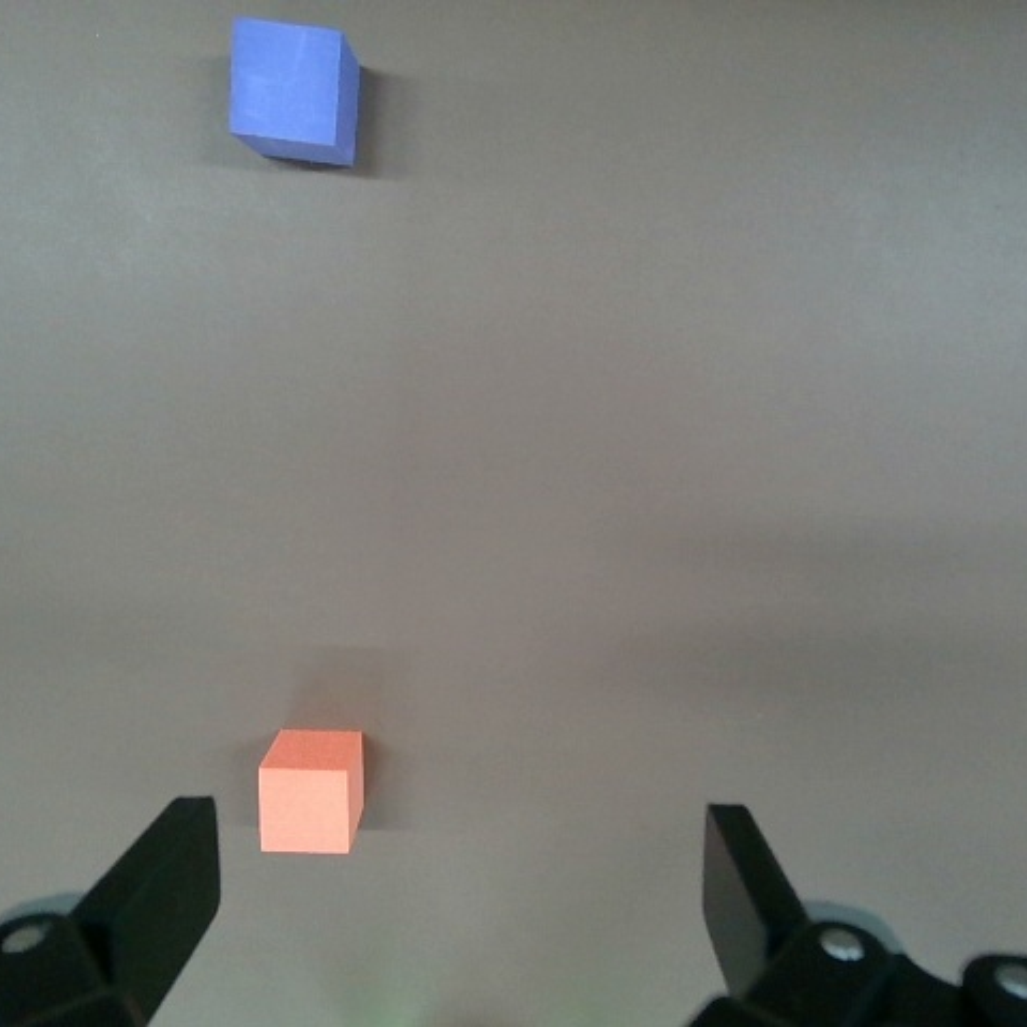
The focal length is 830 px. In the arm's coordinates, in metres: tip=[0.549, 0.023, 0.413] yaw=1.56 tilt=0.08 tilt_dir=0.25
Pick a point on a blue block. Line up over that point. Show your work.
Blue block: pixel (296, 73)
Going straight down, the gripper lands at: (488, 486)
Offset right in the image ≈ -0.101 m
Offset up in the image ≈ 0.243 m
Image right, in the arm's axes = (cos(yaw), sin(yaw)) = (cos(1.56), sin(1.56)) = (0.011, 1.000)
Image up, in the arm's axes = (-sin(yaw), cos(yaw)) = (-1.000, 0.011)
Move = offset right × image right + offset up × image up = -0.101 × (0.011, 1.000) + 0.243 × (-1.000, 0.011) = (-0.244, -0.098) m
Goal = tip + move = (0.549, 0.023) + (-0.244, -0.098) = (0.305, -0.075) m
Distance to move = √((-0.244)² + (-0.098)²) = 0.263 m
Lined up before the move (within 0.02 m)? 0.263 ≥ 0.02, so no
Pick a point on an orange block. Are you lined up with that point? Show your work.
Orange block: pixel (311, 775)
Going straight down, the gripper lands at: (488, 486)
Offset right in the image ≈ -0.122 m
Offset up in the image ≈ -0.187 m
Image right, in the arm's axes = (cos(yaw), sin(yaw)) = (cos(1.56), sin(1.56)) = (0.011, 1.000)
Image up, in the arm's axes = (-sin(yaw), cos(yaw)) = (-1.000, 0.011)
Move = offset right × image right + offset up × image up = -0.122 × (0.011, 1.000) + (-0.187) × (-1.000, 0.011) = (0.186, -0.124) m
Goal = tip + move = (0.549, 0.023) + (0.186, -0.124) = (0.735, -0.101) m
Distance to move = √(0.186² + (-0.124)²) = 0.224 m
Lined up (within 0.02 m)? 0.224 ≥ 0.02, so no
